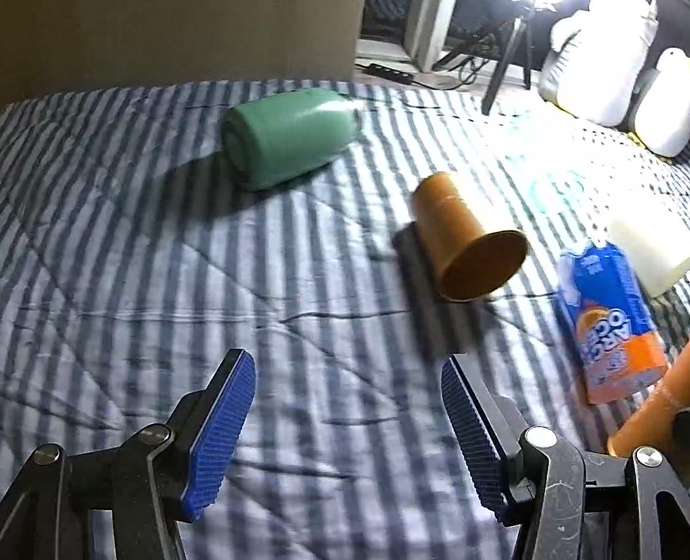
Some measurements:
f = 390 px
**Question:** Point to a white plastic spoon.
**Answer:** white plastic spoon not found

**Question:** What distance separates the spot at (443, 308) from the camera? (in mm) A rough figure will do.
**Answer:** 289

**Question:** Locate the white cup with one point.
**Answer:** (654, 246)

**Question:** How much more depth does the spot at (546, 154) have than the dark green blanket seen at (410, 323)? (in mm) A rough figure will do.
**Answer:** not visible

